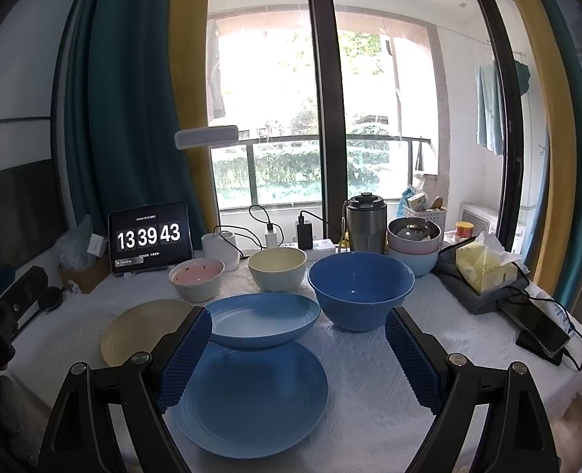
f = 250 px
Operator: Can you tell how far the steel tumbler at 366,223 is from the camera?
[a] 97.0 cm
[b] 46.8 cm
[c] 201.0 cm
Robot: b
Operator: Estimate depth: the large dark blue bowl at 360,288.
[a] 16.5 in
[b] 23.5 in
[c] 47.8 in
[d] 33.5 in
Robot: a
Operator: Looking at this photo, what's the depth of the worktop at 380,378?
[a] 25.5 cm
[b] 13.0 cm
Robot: a
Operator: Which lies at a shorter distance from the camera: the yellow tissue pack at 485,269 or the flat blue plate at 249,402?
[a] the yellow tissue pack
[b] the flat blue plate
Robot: b
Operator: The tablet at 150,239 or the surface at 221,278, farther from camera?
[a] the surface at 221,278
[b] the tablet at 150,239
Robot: b
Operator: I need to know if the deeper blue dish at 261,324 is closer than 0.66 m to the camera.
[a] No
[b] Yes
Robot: b
